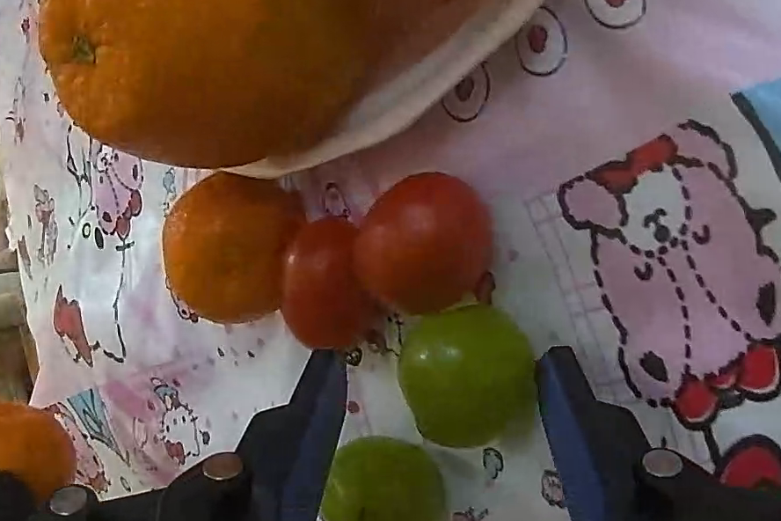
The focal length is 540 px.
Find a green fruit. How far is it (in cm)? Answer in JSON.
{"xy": [469, 377], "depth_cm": 11.2}
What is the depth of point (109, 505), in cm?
6.8
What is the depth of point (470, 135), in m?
0.13
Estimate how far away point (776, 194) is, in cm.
9.2
